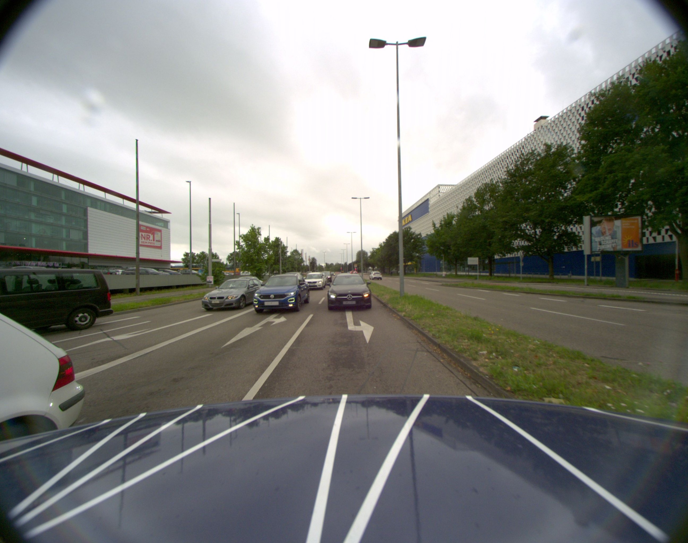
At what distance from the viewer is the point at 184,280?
30.7m

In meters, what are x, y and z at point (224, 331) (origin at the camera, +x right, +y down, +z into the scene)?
(-3.70, 1.74, 7.40)

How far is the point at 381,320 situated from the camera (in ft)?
26.4

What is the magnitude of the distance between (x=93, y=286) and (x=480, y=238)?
4642cm

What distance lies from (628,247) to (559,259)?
30.6 m

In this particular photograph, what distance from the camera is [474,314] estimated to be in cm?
856

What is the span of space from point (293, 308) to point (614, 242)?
23291 millimetres

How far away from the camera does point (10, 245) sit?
161ft

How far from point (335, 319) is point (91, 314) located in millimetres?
8052

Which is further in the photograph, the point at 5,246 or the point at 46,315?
the point at 5,246

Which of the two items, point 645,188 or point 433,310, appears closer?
point 433,310

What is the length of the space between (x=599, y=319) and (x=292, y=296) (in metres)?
10.3

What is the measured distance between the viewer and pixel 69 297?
24.0 feet

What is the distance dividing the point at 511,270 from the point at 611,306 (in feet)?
165

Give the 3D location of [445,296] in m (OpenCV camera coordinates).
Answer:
(6.24, 1.36, 15.02)

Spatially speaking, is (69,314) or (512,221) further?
(512,221)

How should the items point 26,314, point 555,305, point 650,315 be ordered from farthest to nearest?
point 555,305 → point 650,315 → point 26,314

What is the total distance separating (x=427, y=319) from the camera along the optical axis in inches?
280

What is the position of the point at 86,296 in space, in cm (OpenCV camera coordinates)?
(-823, 72, 770)

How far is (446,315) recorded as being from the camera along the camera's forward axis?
24.6 feet

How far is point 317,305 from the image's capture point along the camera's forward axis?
39.9 ft

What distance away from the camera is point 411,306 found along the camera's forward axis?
928cm

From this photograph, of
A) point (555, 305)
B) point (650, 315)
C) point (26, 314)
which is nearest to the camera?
point (26, 314)
